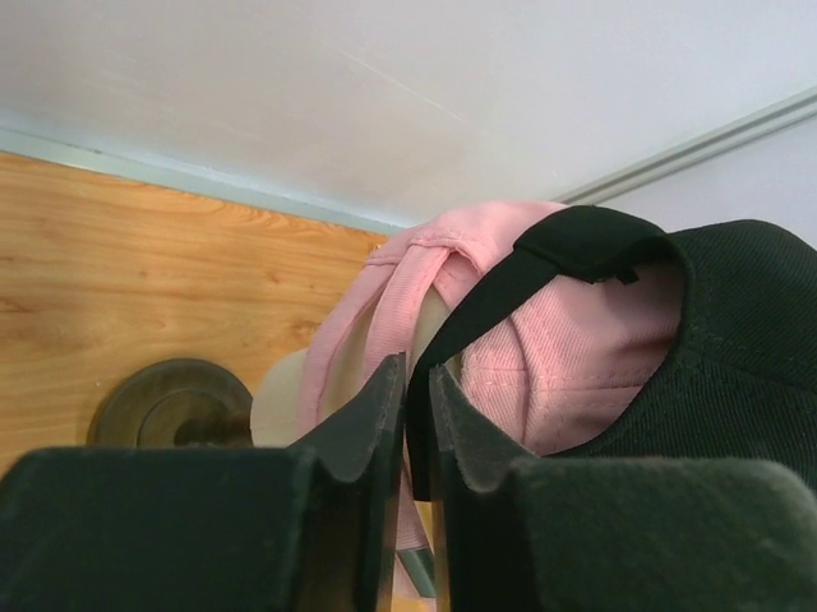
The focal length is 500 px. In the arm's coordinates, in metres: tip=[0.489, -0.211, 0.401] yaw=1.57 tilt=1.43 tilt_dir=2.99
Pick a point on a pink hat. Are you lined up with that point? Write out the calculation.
Pink hat: pixel (559, 369)
Where the gripper would land if lowered vertically: (413, 372)
Error right in the picture: about 0.019 m
Error up in the picture: about -0.003 m
Picture right, in the arm's axes = (cos(yaw), sin(yaw)) = (cos(1.57), sin(1.57)) = (0.001, 1.000)
Picture up, in the arm's axes = (-sin(yaw), cos(yaw)) = (-1.000, 0.001)
Move = error right * picture right + error up * picture up = 0.019 * (0.001, 1.000) + (-0.003) * (-1.000, 0.001) = (0.003, 0.019) m
New position = tip + move = (0.489, -0.211) + (0.003, 0.019) = (0.492, -0.192) m
Length of the move = sqrt(0.003^2 + 0.019^2) = 0.019 m
Lined up (within 0.02 m)? 0.019 < 0.02, so yes
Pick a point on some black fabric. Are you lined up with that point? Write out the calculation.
Black fabric: pixel (733, 389)
Where the gripper would land if lowered vertically: (413, 372)
Error right in the picture: about 0.033 m
Error up in the picture: about -0.014 m
Picture right, in the arm's axes = (cos(yaw), sin(yaw)) = (cos(1.57), sin(1.57)) = (0.001, 1.000)
Picture up, in the arm's axes = (-sin(yaw), cos(yaw)) = (-1.000, 0.001)
Move = error right * picture right + error up * picture up = 0.033 * (0.001, 1.000) + (-0.014) * (-1.000, 0.001) = (0.014, 0.033) m
New position = tip + move = (0.489, -0.211) + (0.014, 0.033) = (0.503, -0.178) m
Length of the move = sqrt(0.014^2 + 0.033^2) = 0.036 m
Lined up (within 0.02 m)? 0.036 >= 0.02, so no
